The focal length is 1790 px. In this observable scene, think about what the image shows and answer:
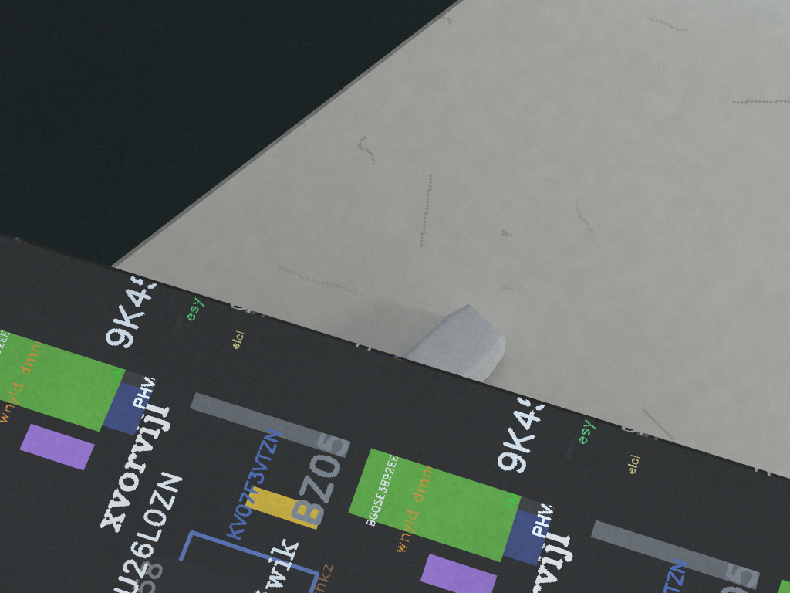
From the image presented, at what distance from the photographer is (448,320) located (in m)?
0.423

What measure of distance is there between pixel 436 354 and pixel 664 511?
17.6 cm

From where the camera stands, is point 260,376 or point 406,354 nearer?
point 260,376

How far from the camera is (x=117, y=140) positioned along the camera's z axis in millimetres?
867

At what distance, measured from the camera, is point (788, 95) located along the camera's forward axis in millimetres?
466

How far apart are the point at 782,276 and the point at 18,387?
243mm

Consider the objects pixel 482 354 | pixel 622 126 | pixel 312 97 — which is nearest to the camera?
pixel 482 354

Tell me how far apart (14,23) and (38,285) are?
0.499 metres

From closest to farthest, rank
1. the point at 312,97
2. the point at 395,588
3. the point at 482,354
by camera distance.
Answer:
the point at 395,588 < the point at 482,354 < the point at 312,97

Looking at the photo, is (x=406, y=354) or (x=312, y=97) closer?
(x=406, y=354)

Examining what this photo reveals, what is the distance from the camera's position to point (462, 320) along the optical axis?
0.424 metres

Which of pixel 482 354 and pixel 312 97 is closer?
pixel 482 354

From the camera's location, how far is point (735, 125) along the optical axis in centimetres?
46.2

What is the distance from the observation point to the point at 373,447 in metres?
0.251

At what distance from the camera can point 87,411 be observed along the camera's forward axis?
0.828 ft

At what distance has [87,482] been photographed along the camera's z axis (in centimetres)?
24.8

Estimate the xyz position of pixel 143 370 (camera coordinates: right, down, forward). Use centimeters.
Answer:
(-3.6, 1.0, 25.5)

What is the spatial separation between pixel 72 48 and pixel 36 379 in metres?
0.546

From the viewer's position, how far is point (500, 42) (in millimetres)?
471

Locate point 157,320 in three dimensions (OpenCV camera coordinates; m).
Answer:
(-0.034, 0.004, 0.258)

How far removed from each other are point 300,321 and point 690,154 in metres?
0.110

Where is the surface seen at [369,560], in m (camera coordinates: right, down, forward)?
(-0.004, 0.036, 0.244)
